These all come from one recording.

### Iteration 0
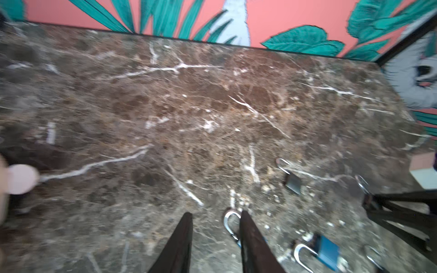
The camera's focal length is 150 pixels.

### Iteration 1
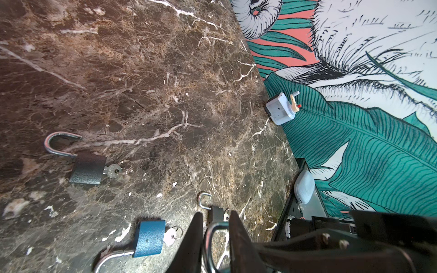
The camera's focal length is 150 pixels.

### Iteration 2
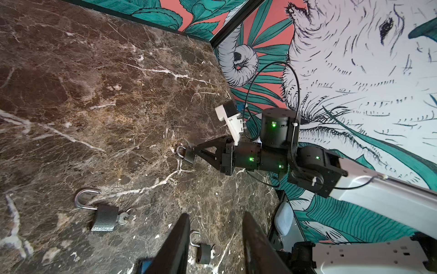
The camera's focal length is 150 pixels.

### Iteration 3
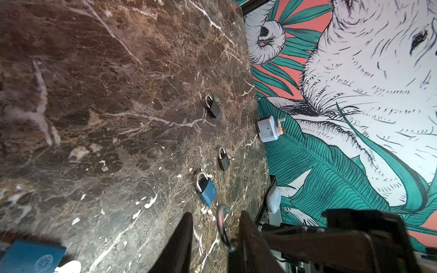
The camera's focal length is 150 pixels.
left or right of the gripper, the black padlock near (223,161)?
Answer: Right.
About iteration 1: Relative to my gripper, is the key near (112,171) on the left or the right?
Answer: Left.
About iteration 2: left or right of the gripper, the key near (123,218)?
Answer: Left.
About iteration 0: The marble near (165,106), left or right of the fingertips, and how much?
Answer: 9.6 cm left.
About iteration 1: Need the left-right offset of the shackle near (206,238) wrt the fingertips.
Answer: 0.4 cm left.
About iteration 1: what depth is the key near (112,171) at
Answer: 19.6 cm.
